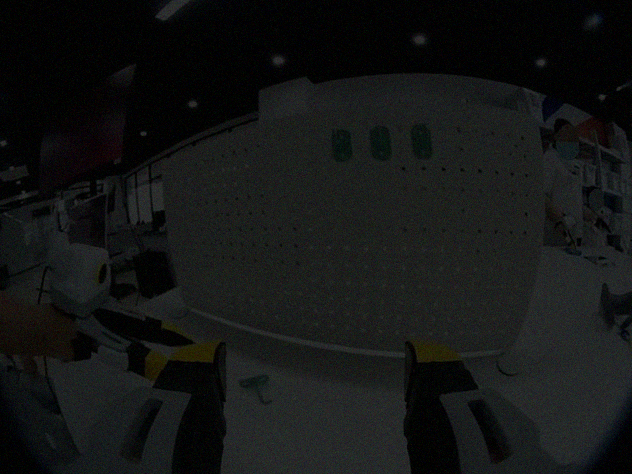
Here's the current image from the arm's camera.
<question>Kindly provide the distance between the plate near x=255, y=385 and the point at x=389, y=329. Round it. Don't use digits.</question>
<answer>twenty-one centimetres</answer>
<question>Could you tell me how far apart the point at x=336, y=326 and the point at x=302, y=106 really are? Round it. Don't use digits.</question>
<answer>two hundred seventy centimetres</answer>
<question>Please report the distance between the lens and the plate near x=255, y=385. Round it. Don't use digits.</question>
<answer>twenty-six centimetres</answer>
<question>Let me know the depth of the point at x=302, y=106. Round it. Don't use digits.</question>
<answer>two hundred forty centimetres</answer>
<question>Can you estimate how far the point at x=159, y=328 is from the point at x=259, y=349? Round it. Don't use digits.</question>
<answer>nineteen centimetres</answer>
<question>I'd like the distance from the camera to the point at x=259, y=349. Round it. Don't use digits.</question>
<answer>thirty-five centimetres</answer>
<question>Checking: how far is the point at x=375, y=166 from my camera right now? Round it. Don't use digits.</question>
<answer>twenty-seven centimetres</answer>
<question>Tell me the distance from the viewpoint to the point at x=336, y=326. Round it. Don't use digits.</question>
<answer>thirty-three centimetres</answer>
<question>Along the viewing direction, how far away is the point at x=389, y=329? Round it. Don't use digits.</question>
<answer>thirty centimetres</answer>
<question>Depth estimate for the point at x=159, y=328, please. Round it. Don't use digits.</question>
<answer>twenty centimetres</answer>
